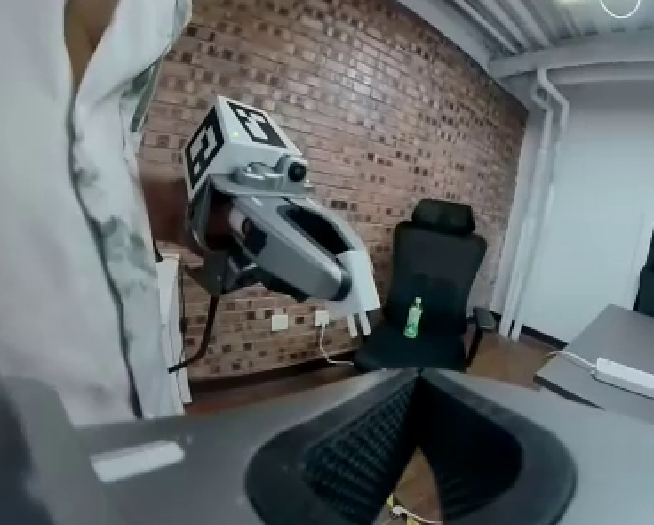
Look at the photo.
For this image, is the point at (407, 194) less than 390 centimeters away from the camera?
yes
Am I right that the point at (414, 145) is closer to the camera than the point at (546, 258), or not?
yes
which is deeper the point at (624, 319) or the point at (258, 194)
point at (624, 319)
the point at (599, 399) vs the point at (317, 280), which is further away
point at (599, 399)
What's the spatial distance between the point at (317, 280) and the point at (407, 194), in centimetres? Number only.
152.8
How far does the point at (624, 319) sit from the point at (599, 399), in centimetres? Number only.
83.5
